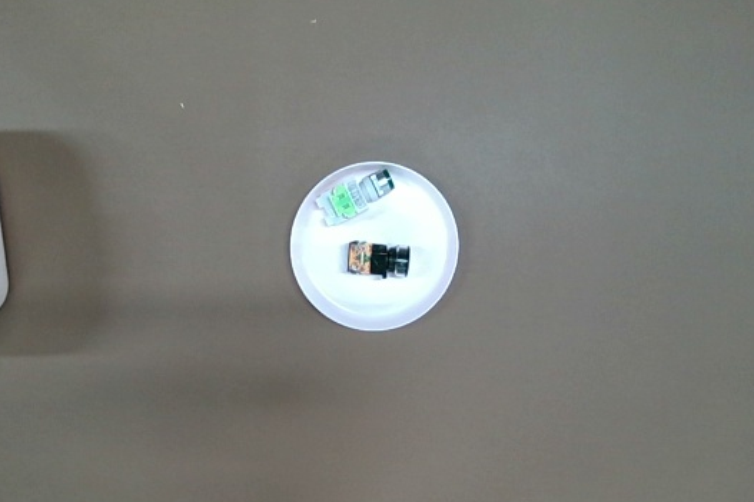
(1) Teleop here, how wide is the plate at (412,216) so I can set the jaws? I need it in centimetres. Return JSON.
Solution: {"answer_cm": 18.4}
